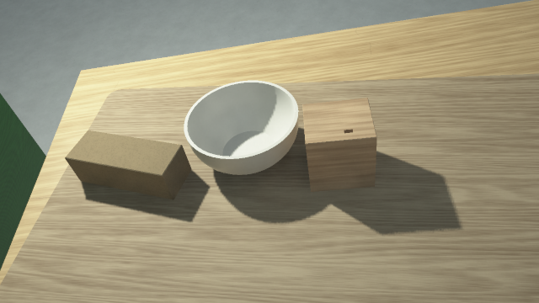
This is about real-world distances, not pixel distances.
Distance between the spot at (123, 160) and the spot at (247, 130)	0.148 m
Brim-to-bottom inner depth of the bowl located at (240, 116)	0.052 m
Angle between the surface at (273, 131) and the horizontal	37°
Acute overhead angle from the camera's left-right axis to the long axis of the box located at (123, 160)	19°
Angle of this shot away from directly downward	44°
